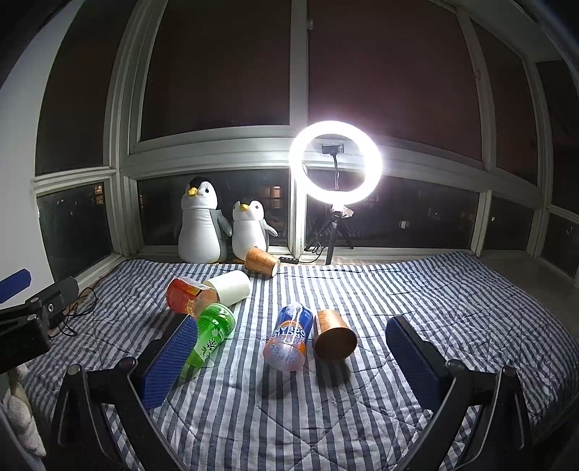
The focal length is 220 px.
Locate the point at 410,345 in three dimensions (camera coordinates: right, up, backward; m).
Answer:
(0.053, -0.041, -0.082)

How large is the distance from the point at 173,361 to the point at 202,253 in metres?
0.659

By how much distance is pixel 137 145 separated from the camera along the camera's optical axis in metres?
0.651

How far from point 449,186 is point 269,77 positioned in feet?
2.785

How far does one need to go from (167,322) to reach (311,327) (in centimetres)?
31.4

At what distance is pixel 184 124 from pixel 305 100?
44.2cm

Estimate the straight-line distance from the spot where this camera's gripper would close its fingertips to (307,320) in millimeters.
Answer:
272

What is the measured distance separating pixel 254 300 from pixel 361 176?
526 millimetres

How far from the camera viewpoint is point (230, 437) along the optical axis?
208 mm

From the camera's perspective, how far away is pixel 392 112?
644 millimetres

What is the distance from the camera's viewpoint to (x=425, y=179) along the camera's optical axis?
72.3 centimetres

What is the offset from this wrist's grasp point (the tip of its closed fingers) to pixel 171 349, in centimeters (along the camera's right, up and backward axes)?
(-5.4, -0.7, 4.8)

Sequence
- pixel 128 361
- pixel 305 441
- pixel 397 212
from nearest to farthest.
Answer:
pixel 128 361 < pixel 305 441 < pixel 397 212

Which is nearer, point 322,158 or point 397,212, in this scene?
point 322,158

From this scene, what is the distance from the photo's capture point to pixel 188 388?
0.910 ft

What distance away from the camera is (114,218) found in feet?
2.315

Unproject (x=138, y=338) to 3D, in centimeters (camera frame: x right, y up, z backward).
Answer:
(-31.5, -18.0, -35.7)

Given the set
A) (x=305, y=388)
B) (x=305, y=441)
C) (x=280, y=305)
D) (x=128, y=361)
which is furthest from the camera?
(x=280, y=305)

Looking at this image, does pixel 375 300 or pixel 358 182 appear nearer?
pixel 375 300

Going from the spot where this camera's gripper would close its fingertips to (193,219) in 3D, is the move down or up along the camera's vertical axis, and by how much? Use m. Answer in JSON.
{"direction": "up", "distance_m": 0.140}

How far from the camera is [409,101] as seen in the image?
2.044ft

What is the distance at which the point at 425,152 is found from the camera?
2.232 ft

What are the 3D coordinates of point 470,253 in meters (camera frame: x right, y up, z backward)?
(0.886, -0.010, -0.834)

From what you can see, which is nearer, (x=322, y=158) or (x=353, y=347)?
(x=353, y=347)

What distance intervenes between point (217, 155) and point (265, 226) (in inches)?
11.81

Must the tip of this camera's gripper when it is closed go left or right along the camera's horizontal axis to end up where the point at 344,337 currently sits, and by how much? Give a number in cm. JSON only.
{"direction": "right", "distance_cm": 9.0}

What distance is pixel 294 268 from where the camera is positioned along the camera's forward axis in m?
0.697
